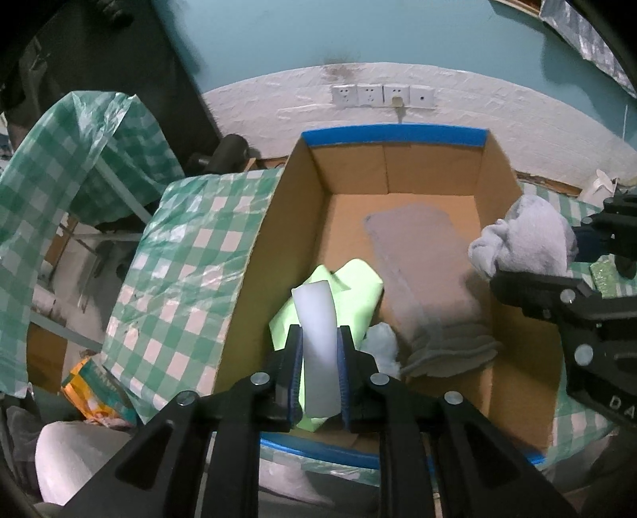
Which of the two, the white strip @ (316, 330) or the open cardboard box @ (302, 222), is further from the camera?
the open cardboard box
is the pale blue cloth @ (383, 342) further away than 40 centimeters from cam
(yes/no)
no
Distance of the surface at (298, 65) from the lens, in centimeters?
It's 57.7 centimeters away.
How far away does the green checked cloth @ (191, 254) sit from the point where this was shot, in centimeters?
It's about 35.8 centimeters away.
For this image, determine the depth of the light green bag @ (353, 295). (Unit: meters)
I'd estimate 0.233 meters.
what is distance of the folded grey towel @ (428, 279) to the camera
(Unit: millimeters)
Around 215 millimeters.
